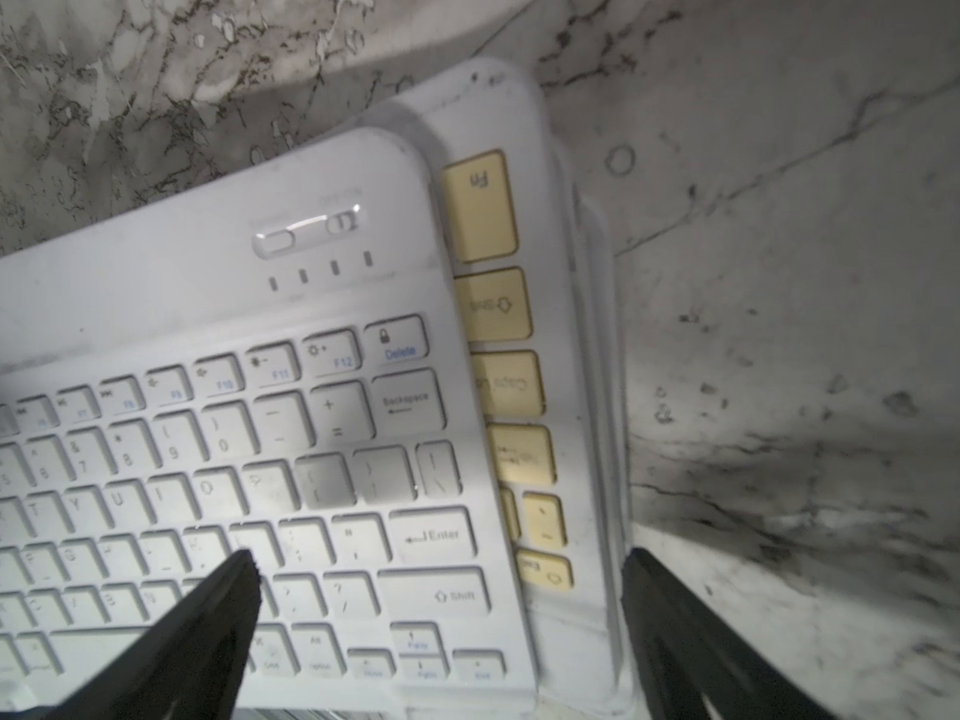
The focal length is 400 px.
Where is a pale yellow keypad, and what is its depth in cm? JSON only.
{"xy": [476, 188], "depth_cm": 7.8}
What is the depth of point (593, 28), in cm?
8.0
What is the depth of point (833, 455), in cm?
8.2
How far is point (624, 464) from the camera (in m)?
0.101
